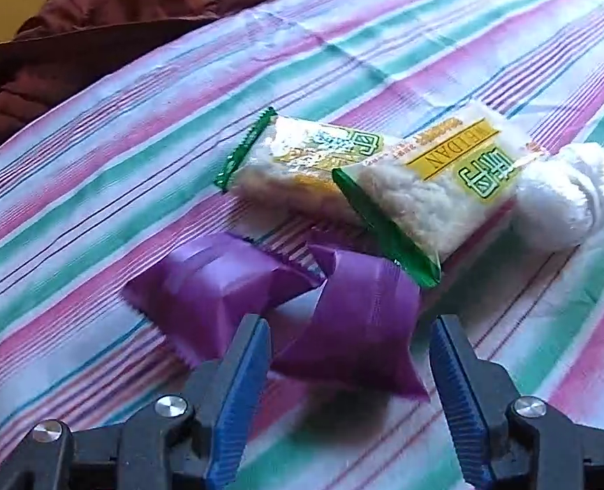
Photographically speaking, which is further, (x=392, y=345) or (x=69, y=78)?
(x=69, y=78)

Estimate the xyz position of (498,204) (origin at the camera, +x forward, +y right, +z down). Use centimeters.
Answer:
(16.3, 8.1, -1.6)

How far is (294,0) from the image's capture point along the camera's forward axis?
0.334 m

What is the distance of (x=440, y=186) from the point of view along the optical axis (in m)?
0.161

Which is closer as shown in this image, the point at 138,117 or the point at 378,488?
the point at 378,488

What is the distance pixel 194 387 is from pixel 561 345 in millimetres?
145

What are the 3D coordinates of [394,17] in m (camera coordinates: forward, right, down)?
(0.306, 0.072, -0.183)

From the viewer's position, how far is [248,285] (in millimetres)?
157

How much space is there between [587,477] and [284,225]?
0.542 feet

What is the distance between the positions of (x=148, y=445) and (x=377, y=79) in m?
0.251

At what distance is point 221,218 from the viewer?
21.0 centimetres

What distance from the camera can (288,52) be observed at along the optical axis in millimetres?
286

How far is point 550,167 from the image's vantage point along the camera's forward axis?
6.28 inches

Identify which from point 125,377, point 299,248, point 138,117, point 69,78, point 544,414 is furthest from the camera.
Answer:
point 69,78

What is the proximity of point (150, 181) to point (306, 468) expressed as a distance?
16.8cm

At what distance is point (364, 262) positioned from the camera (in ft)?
0.503

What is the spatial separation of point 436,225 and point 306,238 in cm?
6.5

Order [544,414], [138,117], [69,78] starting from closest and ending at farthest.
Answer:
1. [544,414]
2. [138,117]
3. [69,78]

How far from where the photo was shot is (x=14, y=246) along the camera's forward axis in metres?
0.214

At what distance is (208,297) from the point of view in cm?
15.1

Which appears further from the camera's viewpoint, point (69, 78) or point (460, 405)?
point (69, 78)

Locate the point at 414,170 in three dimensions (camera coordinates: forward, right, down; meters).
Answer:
(0.163, 0.044, -0.029)

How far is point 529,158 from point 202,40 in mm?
261
